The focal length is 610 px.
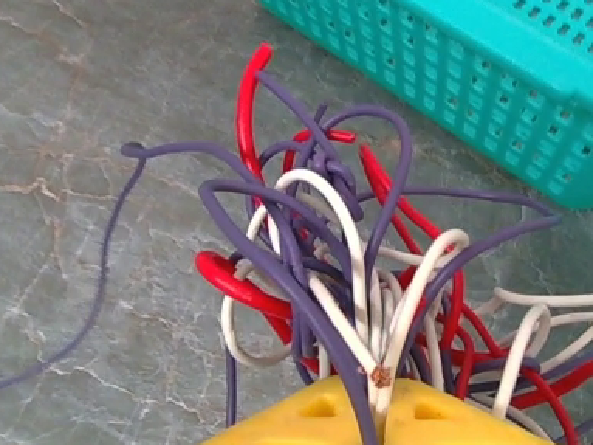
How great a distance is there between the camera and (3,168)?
0.267 meters

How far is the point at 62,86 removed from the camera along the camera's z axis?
28.5cm

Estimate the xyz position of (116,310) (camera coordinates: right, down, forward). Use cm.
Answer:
(-6.5, 3.2, 23.8)

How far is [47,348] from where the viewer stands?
0.764 feet

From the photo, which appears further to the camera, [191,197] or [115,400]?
[191,197]

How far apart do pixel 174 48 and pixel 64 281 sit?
0.119 metres

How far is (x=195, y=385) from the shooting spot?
0.225 meters

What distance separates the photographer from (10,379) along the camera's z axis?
0.751ft

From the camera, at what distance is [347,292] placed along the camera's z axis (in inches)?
3.94

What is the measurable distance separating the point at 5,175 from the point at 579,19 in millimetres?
280

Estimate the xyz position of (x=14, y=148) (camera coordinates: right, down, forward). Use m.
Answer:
(-0.117, -0.032, 0.271)

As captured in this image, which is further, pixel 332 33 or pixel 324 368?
pixel 332 33

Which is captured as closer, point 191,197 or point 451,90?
point 451,90

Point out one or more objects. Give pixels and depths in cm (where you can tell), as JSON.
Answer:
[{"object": "teal basket", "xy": [407, 34], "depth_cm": 21.4}, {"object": "cables", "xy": [347, 267]}]

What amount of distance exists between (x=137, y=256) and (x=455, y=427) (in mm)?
190

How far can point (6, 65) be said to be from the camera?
0.291 m

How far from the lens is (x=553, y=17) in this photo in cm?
29.4
